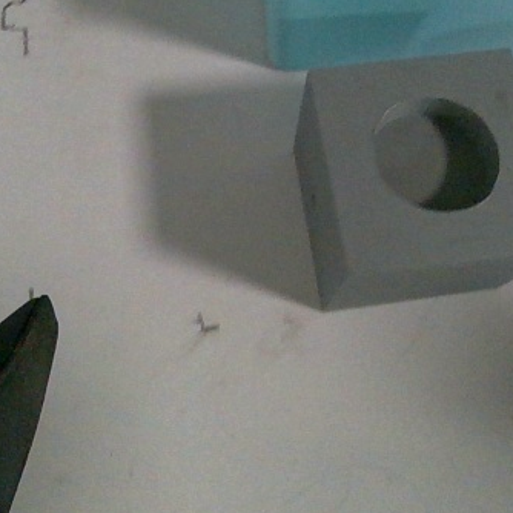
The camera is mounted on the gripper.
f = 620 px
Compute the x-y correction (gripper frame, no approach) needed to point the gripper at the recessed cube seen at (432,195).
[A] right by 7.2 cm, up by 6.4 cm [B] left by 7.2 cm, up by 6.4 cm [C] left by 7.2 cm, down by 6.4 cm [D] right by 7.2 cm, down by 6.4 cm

[D]

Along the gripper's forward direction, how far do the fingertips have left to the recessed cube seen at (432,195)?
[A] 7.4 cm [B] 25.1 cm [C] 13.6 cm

[C]

